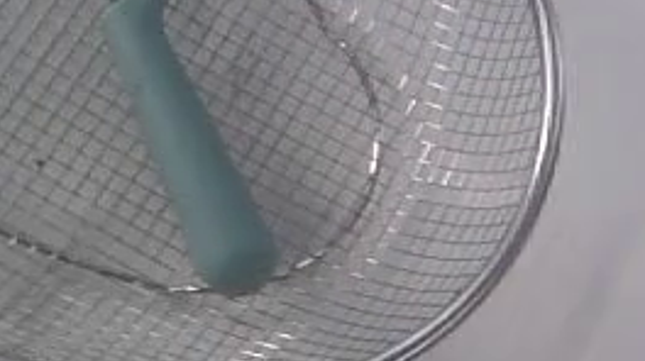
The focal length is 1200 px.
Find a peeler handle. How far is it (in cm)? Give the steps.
Location: (230, 242)
Endpoints: (114, 5), (252, 288)
Size in the image = sqrt((252 - 114)^2 + (288 - 5)^2) = 315 px
Real size: about 9.9 cm
Distance = focal length * real size / size in the image = 1200 * 9.9 / 315 = 37.7 cm
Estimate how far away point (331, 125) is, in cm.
39.9
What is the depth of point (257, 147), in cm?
39.4
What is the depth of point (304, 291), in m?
0.39
